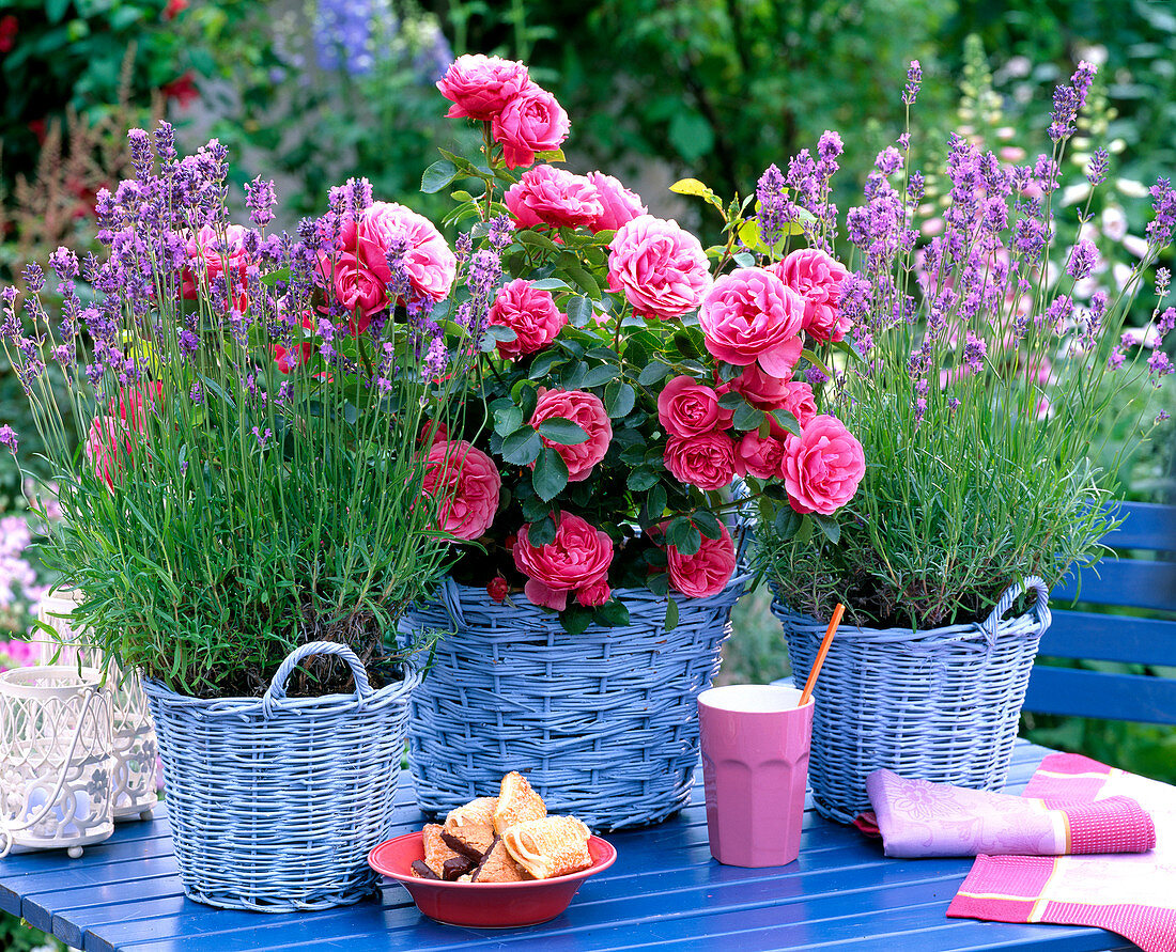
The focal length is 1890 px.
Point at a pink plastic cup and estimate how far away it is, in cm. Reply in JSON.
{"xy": [755, 771], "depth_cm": 127.4}
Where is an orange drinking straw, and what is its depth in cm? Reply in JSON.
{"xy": [822, 654], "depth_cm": 130.0}
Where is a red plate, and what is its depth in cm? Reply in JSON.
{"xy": [483, 893], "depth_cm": 117.7}
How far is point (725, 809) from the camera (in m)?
1.291
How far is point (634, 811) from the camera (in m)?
1.365
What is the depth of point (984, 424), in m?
1.338
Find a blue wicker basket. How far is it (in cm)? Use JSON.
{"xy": [563, 703], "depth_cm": 131.0}
